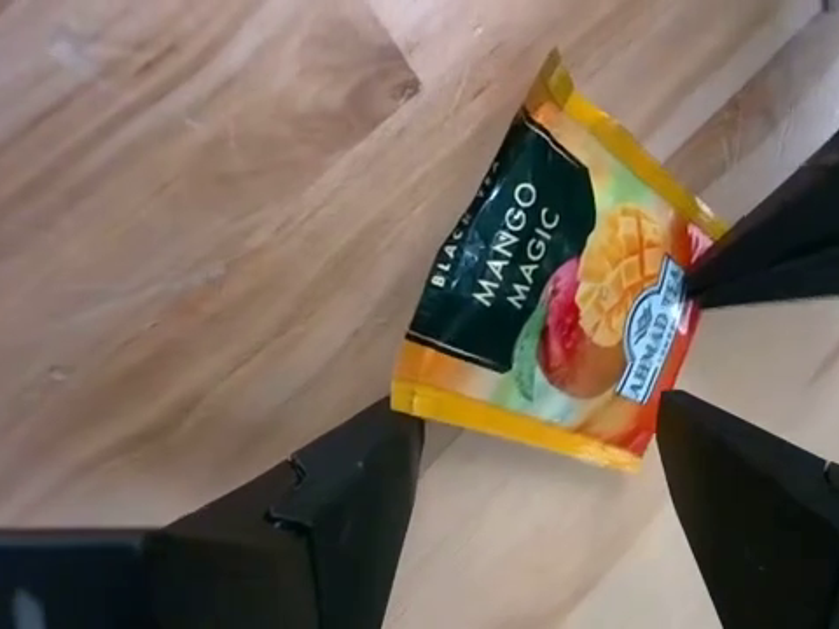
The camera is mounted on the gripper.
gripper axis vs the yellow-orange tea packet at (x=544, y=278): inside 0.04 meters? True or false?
True

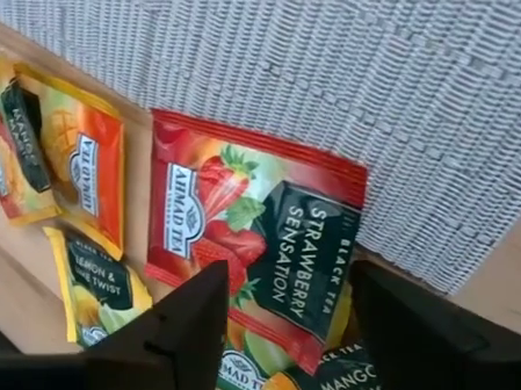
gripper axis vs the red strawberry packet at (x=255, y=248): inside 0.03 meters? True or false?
True

